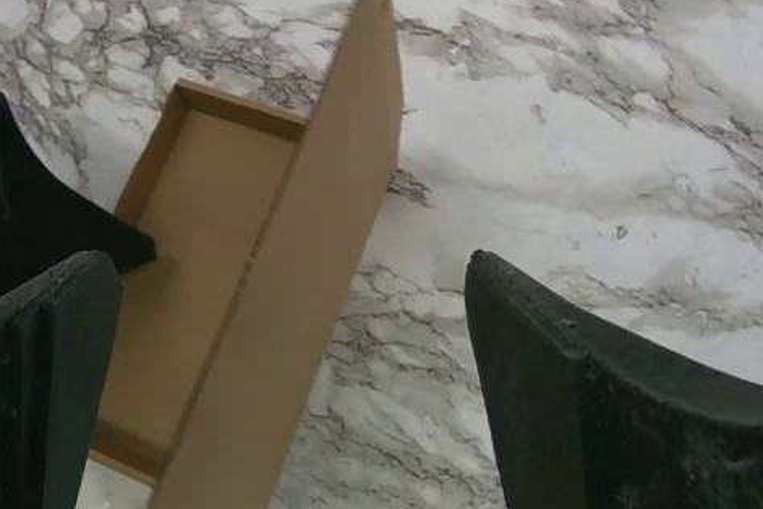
- Left or right of the gripper: the box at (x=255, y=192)?
= left
- Forward gap along the gripper's axis between gripper tips and the box? (in cm) Digits only.
= 17.0
